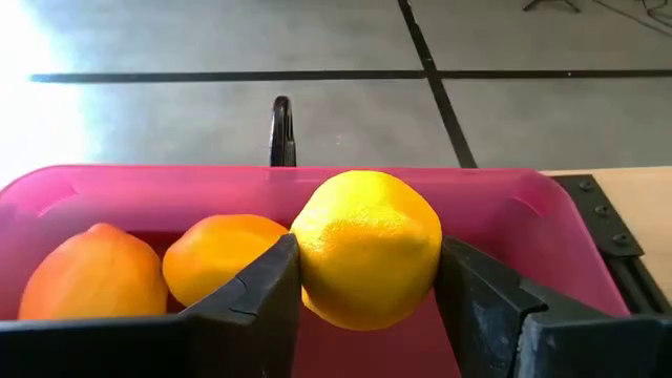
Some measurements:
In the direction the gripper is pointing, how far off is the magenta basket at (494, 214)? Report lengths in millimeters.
Approx. 82 millimeters.
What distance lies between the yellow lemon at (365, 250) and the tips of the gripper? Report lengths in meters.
Approx. 0.020 meters.
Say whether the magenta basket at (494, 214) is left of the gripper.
No.
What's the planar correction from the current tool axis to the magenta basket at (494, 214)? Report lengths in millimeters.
Right by 76 millimeters, then down by 26 millimeters.
